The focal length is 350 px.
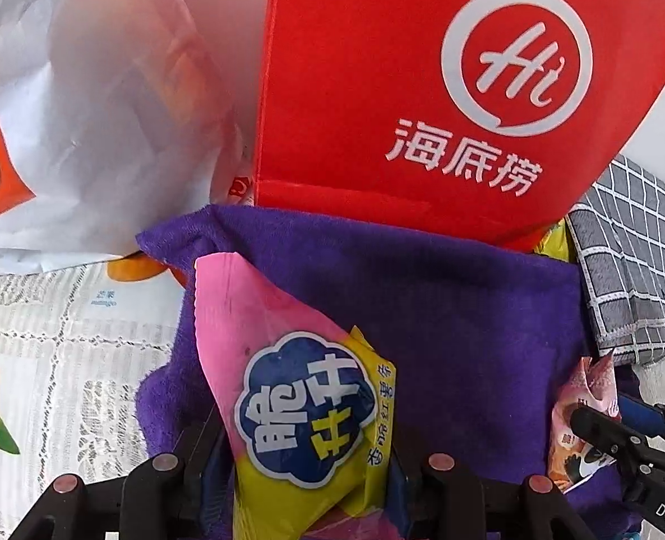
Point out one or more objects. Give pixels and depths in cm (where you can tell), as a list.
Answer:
- red Haidilao bag (448, 71): 12.9 cm
- purple towel (465, 323): 21.5 cm
- white Miniso bag (27, 116)

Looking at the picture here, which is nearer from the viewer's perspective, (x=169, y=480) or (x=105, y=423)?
(x=169, y=480)

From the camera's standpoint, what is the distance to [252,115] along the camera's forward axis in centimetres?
24.3

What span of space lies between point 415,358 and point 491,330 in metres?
0.07

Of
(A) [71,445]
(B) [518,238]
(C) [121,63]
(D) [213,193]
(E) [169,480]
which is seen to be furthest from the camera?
(B) [518,238]

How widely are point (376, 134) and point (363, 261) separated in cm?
7.6

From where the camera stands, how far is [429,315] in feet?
0.69

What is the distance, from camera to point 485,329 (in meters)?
0.22

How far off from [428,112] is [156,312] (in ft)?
0.58

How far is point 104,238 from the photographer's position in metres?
0.16

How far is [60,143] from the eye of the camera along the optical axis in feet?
0.32

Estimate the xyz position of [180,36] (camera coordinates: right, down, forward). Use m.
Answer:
(-0.071, -0.120, 0.130)

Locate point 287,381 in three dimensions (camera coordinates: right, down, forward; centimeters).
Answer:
(-1.1, 2.7, 8.0)

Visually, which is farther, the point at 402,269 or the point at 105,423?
the point at 402,269

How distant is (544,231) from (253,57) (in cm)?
25.1

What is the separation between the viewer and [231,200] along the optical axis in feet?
0.71

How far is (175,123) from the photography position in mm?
145

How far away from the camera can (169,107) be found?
5.35 inches
